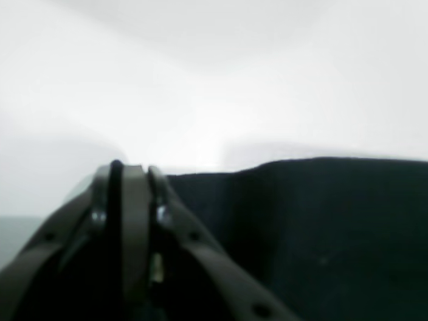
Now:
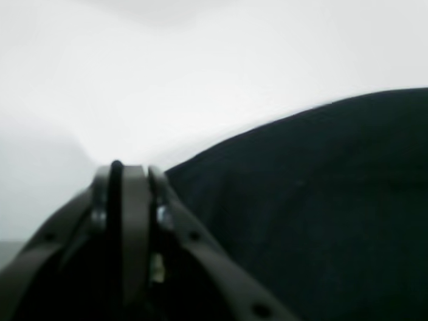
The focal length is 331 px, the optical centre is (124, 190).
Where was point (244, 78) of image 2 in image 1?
[301, 123]
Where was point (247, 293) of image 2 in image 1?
on the gripper
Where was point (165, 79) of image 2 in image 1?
[204, 114]
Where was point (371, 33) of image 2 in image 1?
out of view
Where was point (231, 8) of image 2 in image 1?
[293, 36]
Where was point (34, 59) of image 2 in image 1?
[45, 73]
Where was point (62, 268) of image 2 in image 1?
on the gripper
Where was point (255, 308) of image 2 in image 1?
on the gripper
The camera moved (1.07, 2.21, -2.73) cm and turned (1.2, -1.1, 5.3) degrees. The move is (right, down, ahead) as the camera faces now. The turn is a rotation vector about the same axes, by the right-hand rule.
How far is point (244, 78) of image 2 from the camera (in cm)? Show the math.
Same point in image 1: (301, 123)
Lens distortion: small
Without the rotation = (301, 123) rotated by (-1.2, 1.1, -5.3) degrees = (302, 113)
Shift in x = 302 − 244 = 58 px
Pixels from centre = 302 − 124 = 178 px
Depth = (focal length × move right − pixels from centre × move ahead) ÷ shift = (331 × 1.07 − 178 × (-2.73)) ÷ 58 = (354.17 − (-485.94)) ÷ 58 = 840.11 ÷ 58 = 14.5 cm
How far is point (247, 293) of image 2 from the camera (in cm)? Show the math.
Same point in image 1: it moves with the camera, so can't triangulate
Estimated depth ≈ 6.6 cm
